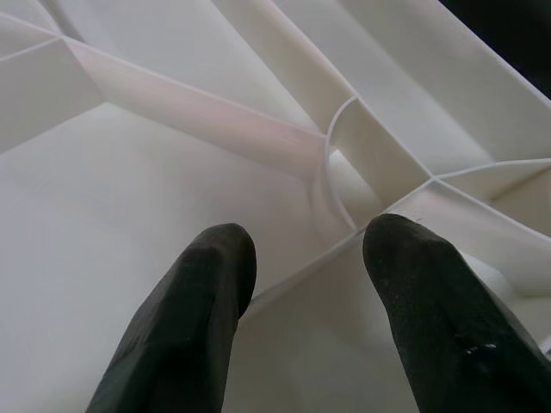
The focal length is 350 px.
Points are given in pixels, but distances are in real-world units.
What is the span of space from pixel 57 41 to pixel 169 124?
53 millimetres

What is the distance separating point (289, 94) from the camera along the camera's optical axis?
6.84 inches

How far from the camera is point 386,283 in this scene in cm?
8.8

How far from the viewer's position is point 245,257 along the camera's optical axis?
8.7cm

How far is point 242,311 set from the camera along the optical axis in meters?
0.09

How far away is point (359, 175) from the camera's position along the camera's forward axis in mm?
152

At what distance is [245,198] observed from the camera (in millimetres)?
141

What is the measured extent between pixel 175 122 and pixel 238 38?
0.243 feet

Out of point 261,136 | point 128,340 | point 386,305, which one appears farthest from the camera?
point 261,136

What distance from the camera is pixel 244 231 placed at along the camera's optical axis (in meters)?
0.10

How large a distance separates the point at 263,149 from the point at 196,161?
0.096ft

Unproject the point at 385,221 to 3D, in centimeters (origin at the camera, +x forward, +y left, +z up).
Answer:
(9.5, -2.9, -0.4)

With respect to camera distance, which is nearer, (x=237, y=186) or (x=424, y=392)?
(x=424, y=392)

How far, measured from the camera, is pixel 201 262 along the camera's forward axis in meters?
0.07

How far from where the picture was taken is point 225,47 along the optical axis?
19.1cm

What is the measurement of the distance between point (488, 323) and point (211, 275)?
50 millimetres

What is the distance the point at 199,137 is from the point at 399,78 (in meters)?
0.12

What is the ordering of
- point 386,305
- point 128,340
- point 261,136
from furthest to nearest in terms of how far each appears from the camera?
point 261,136 → point 386,305 → point 128,340

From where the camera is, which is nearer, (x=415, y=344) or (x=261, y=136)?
(x=415, y=344)

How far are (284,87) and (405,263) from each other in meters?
0.12

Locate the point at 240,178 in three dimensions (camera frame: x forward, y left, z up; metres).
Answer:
(0.146, 0.016, 0.012)

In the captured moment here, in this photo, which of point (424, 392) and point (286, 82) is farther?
point (286, 82)

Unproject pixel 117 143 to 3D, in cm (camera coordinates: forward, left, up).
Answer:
(15.2, 7.1, 2.8)
